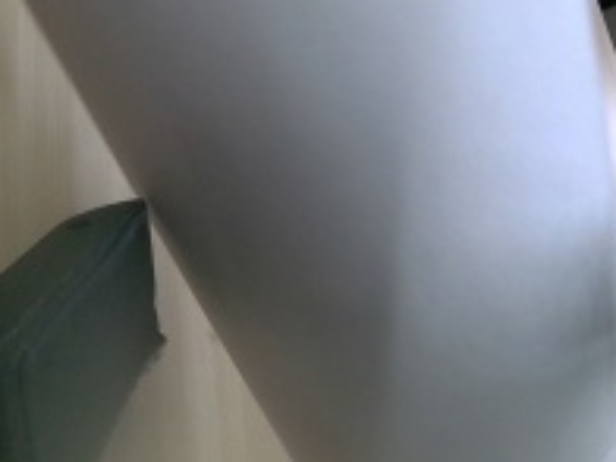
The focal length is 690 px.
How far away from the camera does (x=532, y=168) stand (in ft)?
0.255

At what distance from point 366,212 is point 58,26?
0.043 meters

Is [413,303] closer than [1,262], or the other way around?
[413,303]

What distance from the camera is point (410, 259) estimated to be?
7.9 centimetres

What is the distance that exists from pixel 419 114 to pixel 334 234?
0.055 ft

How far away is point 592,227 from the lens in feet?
0.277

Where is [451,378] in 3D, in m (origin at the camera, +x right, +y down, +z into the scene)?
(0.018, 0.018, 0.085)

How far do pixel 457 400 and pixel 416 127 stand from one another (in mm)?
36

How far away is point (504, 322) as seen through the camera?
0.269ft

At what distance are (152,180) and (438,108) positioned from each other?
0.038m

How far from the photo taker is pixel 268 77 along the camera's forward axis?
72mm

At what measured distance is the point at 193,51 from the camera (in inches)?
2.89

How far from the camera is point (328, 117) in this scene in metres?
0.073

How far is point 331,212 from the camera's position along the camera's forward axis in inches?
3.06

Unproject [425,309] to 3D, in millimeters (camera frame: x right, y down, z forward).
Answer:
(14, 9, 81)

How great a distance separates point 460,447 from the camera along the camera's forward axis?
0.292ft

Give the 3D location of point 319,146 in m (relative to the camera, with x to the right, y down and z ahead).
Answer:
(0.001, -0.009, 0.075)

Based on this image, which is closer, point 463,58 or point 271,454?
point 463,58

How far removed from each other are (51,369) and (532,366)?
0.056 meters
